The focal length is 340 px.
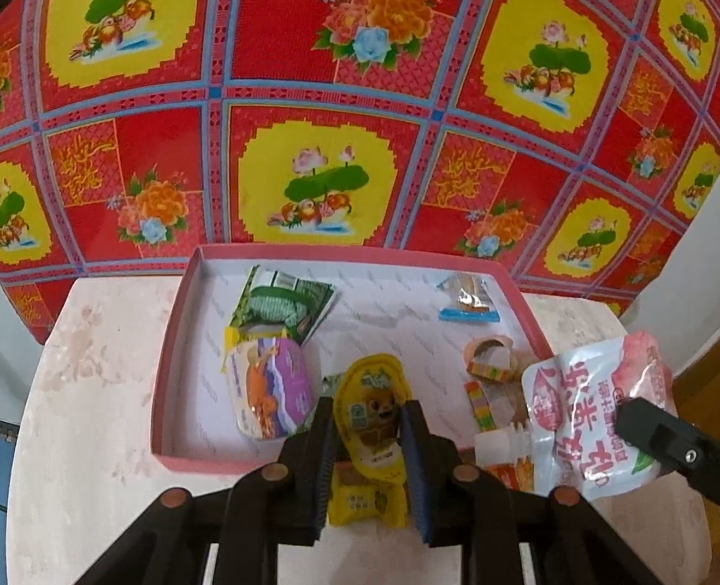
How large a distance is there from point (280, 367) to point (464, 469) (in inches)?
5.37

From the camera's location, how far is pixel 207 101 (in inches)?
6.85

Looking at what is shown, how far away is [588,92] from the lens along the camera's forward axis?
188 mm

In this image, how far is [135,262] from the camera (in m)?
0.249

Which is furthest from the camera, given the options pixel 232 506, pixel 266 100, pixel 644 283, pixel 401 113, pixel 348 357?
pixel 644 283

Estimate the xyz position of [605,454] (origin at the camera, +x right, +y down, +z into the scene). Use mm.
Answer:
(100, 63, 97)

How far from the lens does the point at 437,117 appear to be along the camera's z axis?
20.9cm

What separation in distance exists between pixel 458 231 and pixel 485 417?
0.160 meters

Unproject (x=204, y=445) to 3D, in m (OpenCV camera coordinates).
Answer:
(-0.095, 0.090, 0.170)

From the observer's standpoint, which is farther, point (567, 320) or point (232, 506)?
point (567, 320)

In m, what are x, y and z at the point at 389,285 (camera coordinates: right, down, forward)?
(0.026, -0.006, 0.302)

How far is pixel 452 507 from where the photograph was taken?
0.066m

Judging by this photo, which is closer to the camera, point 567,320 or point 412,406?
point 412,406

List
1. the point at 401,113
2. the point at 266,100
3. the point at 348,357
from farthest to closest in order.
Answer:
the point at 348,357 > the point at 401,113 > the point at 266,100

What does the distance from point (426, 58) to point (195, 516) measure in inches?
9.89

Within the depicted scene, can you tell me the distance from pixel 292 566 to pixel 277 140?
0.855 ft

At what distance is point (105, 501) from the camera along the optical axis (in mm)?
125

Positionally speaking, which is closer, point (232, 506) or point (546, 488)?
point (232, 506)

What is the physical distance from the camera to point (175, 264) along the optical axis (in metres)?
0.260

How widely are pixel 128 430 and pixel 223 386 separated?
0.074m

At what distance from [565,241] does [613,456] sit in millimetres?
269

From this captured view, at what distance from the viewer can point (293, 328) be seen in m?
0.224

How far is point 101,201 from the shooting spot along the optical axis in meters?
0.198
